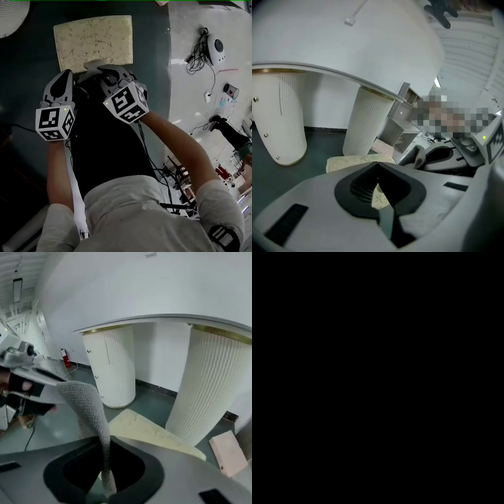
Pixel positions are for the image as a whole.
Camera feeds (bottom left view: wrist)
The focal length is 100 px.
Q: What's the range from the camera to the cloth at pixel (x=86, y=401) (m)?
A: It's roughly 0.091 m from the lens.
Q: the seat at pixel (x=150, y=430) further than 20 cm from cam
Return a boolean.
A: True
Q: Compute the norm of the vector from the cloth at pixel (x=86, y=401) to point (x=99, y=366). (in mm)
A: My estimate is 665 mm.
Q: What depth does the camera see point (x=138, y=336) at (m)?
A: 0.958 m.
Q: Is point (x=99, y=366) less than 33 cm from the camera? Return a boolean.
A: False
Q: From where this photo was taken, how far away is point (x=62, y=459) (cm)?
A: About 4.1 cm.
